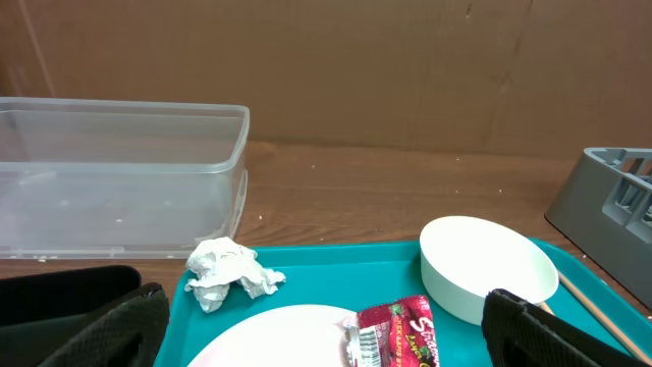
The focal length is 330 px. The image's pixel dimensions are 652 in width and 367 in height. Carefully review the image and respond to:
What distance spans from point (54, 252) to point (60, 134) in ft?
0.609

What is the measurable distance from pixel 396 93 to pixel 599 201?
328 millimetres

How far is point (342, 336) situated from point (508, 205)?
0.345 m

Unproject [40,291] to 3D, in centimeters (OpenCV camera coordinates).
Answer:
(-22.1, 8.2, 25.3)

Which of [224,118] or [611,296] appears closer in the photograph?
[611,296]

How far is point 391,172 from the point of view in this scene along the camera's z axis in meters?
0.536

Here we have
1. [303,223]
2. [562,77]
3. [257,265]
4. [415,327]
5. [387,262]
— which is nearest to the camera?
[415,327]

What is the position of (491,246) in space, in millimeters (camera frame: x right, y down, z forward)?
(172, 65, 345)

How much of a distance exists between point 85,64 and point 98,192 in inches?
14.42

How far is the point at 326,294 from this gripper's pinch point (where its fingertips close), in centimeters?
22.3

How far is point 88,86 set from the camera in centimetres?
55.1

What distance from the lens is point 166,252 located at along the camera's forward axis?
0.339 meters

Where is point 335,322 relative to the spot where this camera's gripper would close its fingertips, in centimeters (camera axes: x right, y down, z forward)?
(0.8, 7.7, 16.9)

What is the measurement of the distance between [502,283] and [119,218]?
0.379 m

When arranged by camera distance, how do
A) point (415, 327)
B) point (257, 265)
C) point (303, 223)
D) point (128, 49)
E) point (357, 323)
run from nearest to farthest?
point (415, 327)
point (357, 323)
point (257, 265)
point (303, 223)
point (128, 49)

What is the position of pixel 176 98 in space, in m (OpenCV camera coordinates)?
(-0.258, -0.147, 0.565)

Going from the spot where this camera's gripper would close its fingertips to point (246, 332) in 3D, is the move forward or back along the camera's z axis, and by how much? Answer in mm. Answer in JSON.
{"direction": "forward", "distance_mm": 153}

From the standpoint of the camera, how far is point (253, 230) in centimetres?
38.2

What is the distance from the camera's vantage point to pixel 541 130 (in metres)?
0.621

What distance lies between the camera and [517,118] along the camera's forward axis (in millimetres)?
607

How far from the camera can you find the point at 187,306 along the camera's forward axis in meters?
0.281

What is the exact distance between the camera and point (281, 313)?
0.852 feet

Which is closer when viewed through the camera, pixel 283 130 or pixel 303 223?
pixel 303 223

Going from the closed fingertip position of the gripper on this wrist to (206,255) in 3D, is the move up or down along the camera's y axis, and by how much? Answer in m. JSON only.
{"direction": "down", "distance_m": 0.026}

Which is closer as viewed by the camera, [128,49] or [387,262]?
[387,262]

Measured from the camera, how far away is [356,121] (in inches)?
23.56

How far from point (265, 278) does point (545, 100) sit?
1.934ft
